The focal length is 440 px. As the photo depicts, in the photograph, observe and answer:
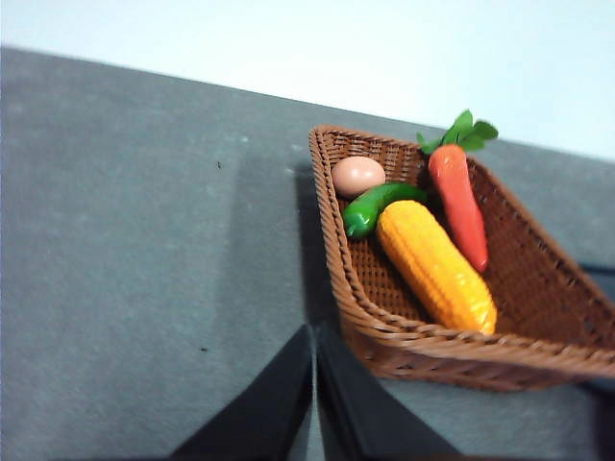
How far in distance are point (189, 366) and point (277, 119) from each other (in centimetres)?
43.4

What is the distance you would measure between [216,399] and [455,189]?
0.962ft

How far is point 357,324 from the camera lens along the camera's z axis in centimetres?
21.9

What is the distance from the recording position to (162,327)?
264mm

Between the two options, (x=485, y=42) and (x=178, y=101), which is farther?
(x=485, y=42)

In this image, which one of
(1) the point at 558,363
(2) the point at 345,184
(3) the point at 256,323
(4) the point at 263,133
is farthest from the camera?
(4) the point at 263,133

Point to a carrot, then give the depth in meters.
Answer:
[460,204], 0.411 meters

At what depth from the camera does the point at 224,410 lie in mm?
79

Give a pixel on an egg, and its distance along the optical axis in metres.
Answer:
(357, 175), 0.419 metres

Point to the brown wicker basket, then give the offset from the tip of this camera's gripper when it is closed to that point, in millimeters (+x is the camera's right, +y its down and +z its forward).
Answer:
(538, 289), offset (169, 15, 211)

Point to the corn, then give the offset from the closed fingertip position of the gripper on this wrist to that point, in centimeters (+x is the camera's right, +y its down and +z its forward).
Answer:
[437,266], offset (8.3, -0.5, 17.7)

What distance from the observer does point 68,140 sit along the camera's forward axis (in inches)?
16.53

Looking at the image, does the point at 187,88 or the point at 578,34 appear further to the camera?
the point at 578,34

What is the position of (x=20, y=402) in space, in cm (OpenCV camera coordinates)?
(-13.9, 8.1, 20.6)

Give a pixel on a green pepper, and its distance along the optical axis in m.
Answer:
(377, 206), 0.381 m

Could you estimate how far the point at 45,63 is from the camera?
1.877ft

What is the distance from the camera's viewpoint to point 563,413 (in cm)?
28.8

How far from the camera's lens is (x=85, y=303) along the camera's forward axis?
0.867ft

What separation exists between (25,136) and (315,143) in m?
0.268

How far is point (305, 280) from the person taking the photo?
33.4cm

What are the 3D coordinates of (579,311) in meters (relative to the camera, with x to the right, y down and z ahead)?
(0.182, 0.056, 0.302)

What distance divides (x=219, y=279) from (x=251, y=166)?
191 millimetres
